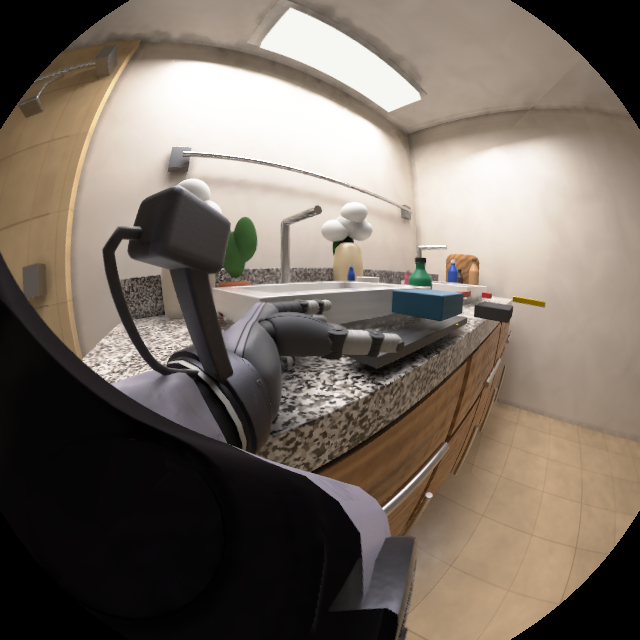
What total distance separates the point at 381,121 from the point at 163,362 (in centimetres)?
242.7

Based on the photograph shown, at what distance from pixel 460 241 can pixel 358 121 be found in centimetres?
136.0

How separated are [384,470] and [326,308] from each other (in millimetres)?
243

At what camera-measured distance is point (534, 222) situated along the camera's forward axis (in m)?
1.05

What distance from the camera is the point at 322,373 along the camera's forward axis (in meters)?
0.24

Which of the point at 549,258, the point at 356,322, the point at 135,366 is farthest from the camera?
the point at 549,258

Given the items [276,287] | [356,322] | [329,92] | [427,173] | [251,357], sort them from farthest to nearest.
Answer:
[427,173] > [329,92] > [276,287] > [356,322] > [251,357]

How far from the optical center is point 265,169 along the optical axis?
1013mm

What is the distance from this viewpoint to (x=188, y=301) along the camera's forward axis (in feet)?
0.19

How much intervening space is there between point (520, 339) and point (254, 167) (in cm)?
223.0

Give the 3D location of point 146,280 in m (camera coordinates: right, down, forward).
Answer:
(-0.534, -0.122, 0.539)

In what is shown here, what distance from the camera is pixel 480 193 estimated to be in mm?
1366

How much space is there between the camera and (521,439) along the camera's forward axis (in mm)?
959

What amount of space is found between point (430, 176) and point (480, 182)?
20.67 inches

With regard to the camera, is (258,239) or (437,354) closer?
(437,354)

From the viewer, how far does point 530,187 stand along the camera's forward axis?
3.229 feet

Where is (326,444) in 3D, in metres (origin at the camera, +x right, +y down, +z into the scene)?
(0.006, 0.106, 0.171)

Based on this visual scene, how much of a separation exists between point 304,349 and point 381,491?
0.31 m

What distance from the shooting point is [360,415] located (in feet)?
0.63

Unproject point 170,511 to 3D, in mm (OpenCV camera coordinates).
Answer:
(-37, 47, 32)

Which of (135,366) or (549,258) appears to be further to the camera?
(549,258)

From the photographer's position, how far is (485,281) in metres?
1.51

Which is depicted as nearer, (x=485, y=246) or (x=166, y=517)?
(x=166, y=517)
